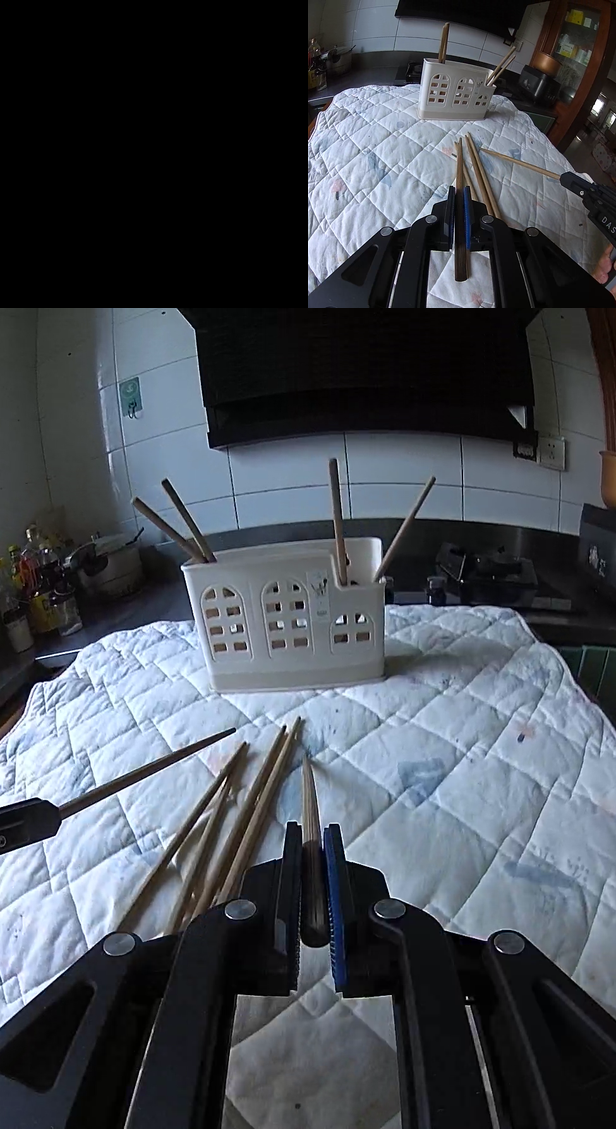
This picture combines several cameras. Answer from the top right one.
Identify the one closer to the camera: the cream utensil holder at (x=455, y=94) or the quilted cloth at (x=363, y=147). quilted cloth
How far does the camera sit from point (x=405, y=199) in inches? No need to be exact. 7
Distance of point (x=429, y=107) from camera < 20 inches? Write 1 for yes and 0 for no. 1
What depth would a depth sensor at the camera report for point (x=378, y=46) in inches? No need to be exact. 26
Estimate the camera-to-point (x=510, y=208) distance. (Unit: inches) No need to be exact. 9
